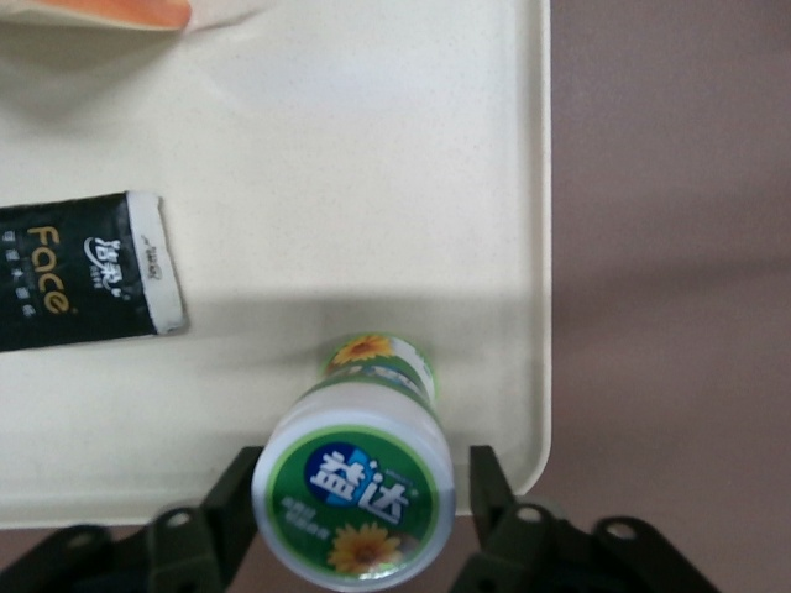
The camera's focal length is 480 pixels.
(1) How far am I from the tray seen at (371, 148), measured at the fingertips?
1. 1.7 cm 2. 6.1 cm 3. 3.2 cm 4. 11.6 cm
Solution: 4
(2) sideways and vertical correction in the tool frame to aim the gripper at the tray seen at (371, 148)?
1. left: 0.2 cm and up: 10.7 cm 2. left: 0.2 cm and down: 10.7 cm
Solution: 1
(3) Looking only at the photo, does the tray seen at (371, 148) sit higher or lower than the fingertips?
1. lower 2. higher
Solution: 2
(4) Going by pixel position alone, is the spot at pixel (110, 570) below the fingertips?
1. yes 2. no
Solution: 1
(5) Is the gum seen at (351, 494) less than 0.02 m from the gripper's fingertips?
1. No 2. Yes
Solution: 1
